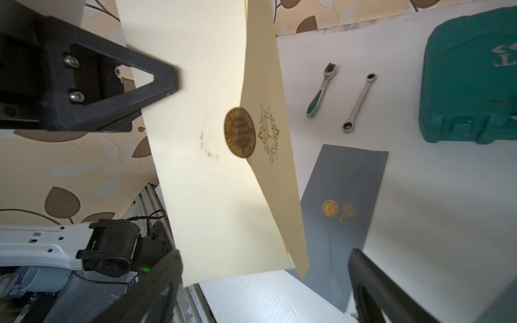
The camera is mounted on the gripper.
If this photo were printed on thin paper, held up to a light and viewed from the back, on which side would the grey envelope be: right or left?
left
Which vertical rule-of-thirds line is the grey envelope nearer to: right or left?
right
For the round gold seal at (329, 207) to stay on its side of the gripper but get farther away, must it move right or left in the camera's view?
right
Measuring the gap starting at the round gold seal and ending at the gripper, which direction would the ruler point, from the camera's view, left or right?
left
